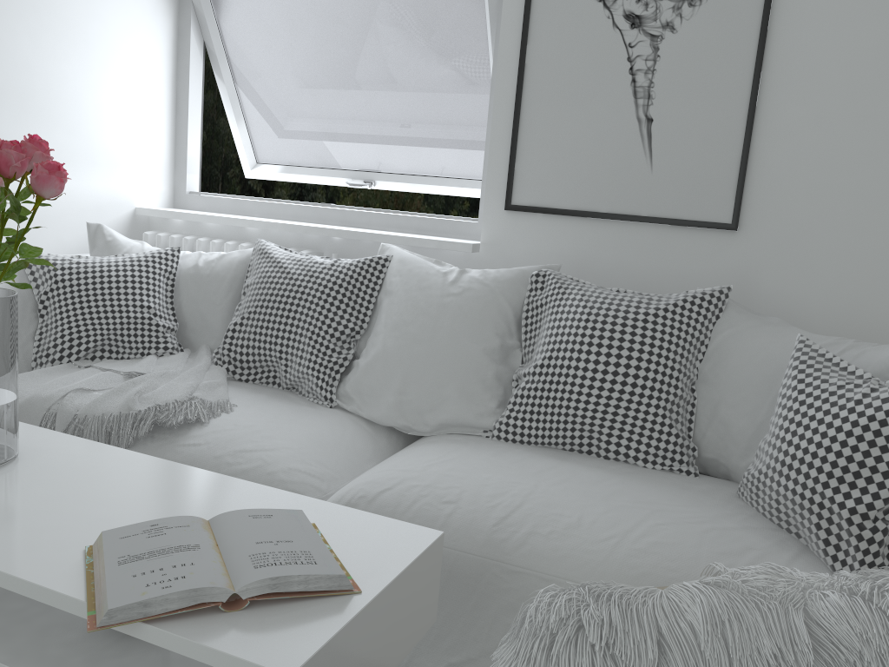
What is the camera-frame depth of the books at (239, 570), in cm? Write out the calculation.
Edge pixels: (86, 618), (356, 582)
Actual size across the line of sight ≈ 38.3 cm
Size in pixels = √((356 − 86)² + (618 − 582)²) = 272 px
Focal length ≈ 770 px
Depth = focal length × actual size ÷ size in pixels = 770 × 38.3 ÷ 272 = 108.4 cm
